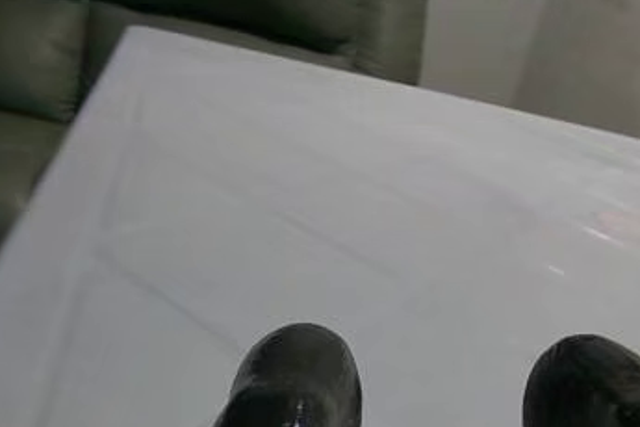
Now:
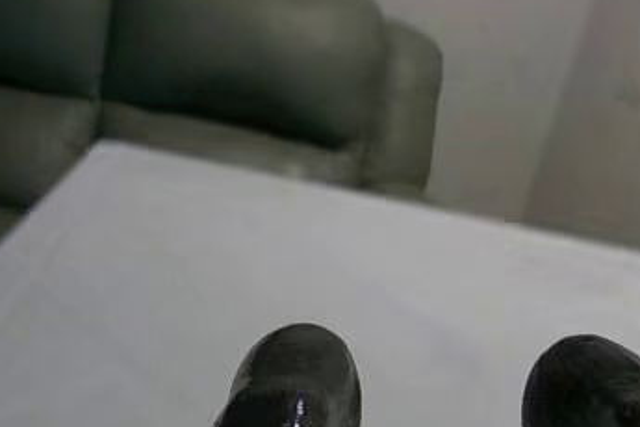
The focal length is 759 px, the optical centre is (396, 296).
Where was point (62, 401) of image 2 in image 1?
[196, 228]
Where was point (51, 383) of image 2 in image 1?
[180, 214]
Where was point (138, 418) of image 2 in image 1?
[263, 242]
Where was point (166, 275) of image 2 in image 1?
[237, 140]
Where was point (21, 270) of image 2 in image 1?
[111, 130]
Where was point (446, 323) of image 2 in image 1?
[489, 187]
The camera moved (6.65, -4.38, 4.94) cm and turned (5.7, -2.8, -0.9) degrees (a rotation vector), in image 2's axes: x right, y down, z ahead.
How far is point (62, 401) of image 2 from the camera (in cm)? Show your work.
Same point in image 1: (196, 228)
Lens distortion: small
Corrected for the turn = (196, 228) rotated by (-5.7, 2.8, 0.9) degrees = (236, 301)
Parallax in x = 236 − 62 = 174 px
Pixels from centre = 236 − 396 = -160 px
Depth = (focal length × move right − pixels from centre × move ahead) / parallax = (759 × 6.65 − (-160) × 4.94) / 174 = (5047.35 − (-790.4)) / 174 = 5837.75 / 174 = 33.6 cm
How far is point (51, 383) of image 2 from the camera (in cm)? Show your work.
Same point in image 1: (180, 214)
Lens distortion: small
Corrected for the turn = (180, 214) rotated by (-5.7, 2.8, 0.9) degrees = (221, 287)
Parallax in x = 221 − 51 = 170 px
Pixels from centre = 221 − 396 = -175 px
Depth = (focal length × move right − pixels from centre × move ahead) / parallax = (759 × 6.65 − (-175) × 4.94) / 170 = (5047.35 − (-864.5)) / 170 = 5911.85 / 170 = 34.8 cm
